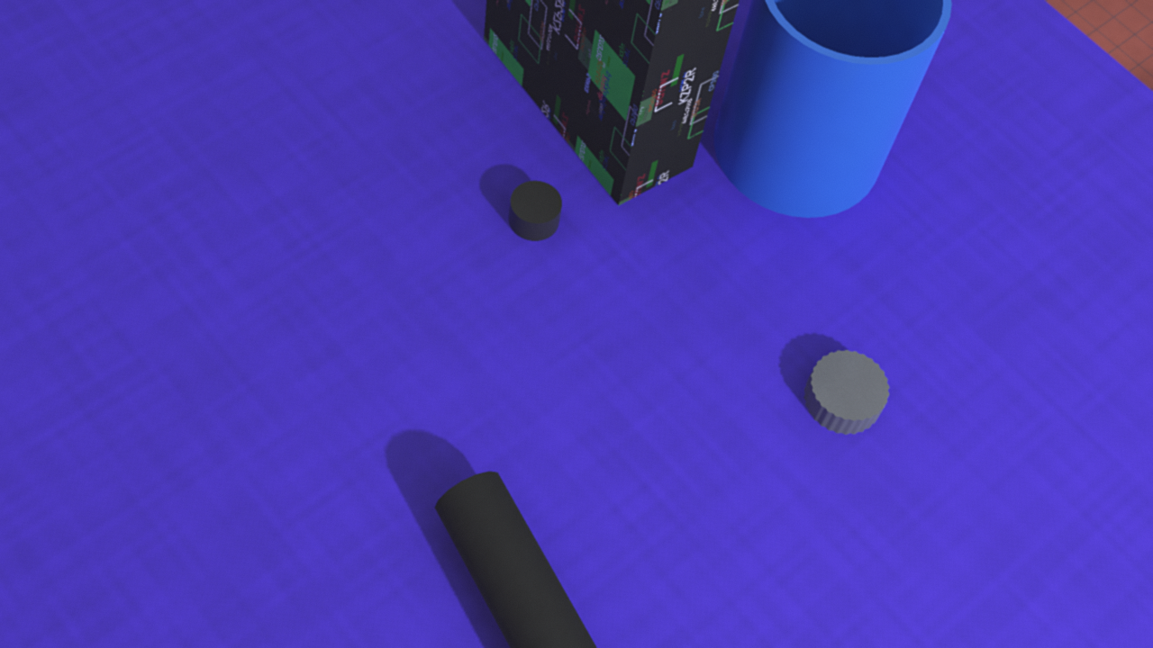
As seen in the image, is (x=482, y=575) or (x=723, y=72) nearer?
(x=482, y=575)

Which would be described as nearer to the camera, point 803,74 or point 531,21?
point 803,74

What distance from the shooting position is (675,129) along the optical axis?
1.926 feet

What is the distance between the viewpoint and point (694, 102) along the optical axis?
0.579m

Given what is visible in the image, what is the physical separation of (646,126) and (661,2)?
7.0 centimetres

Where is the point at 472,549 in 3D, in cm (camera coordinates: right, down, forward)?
(-3.4, 7.4, 51.1)

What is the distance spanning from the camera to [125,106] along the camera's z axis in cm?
61.1

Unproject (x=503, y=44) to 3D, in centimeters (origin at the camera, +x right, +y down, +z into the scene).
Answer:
(-2.9, -11.3, 63.0)

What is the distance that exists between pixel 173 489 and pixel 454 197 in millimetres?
156

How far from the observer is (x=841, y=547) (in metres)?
0.547

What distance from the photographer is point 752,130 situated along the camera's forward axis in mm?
590

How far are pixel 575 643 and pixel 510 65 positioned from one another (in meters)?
0.251

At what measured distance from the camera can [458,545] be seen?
1.694 ft

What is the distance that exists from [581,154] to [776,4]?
95 mm

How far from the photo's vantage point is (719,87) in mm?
646

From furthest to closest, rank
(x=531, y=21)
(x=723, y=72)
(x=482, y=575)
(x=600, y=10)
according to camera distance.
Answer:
(x=723, y=72), (x=531, y=21), (x=600, y=10), (x=482, y=575)

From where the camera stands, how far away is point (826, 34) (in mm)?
621

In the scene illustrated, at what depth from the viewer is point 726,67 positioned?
25.66 inches

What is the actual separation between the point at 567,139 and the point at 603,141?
3.1 centimetres

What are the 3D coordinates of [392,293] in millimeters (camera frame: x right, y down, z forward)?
(-69, -11, 581)

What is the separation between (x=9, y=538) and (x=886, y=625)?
11.69 inches

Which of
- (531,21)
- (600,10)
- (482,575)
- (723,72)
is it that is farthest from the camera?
(723,72)

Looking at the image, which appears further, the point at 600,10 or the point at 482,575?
the point at 600,10
